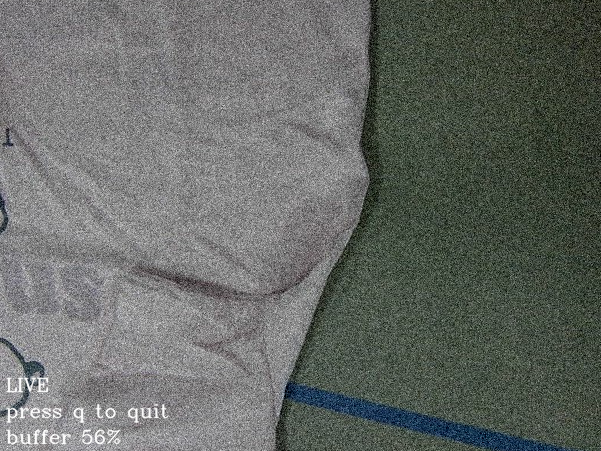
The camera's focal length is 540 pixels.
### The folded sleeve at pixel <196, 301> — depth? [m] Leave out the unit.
0.29

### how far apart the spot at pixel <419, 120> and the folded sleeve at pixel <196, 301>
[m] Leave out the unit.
0.15

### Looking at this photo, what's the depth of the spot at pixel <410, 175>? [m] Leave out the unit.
0.27

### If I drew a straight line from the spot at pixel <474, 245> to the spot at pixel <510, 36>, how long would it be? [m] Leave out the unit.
0.10

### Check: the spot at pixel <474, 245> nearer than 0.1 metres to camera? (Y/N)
N.

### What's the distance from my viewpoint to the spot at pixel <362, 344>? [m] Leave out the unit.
0.28

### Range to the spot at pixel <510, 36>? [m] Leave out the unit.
0.25

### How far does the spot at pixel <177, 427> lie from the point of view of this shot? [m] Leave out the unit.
0.31

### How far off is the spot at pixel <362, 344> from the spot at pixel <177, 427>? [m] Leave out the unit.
0.12

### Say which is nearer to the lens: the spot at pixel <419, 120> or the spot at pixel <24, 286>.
spot at pixel <419, 120>

